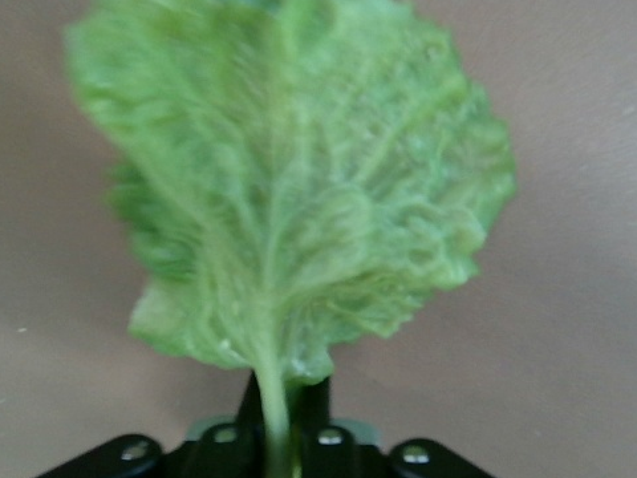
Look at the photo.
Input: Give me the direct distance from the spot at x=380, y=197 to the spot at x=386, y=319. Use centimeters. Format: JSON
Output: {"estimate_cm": 3.5}
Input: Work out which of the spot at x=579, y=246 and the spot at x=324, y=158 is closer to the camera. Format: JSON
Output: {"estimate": "spot at x=324, y=158"}
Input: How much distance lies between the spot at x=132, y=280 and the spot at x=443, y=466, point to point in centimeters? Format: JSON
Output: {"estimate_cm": 10.3}
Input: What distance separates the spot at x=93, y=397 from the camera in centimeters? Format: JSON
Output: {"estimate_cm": 17.8}
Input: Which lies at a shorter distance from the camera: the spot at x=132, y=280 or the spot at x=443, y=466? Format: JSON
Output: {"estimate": "spot at x=443, y=466"}
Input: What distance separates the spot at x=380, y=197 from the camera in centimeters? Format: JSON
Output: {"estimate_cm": 12.5}
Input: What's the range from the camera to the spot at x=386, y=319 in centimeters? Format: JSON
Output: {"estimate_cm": 13.9}
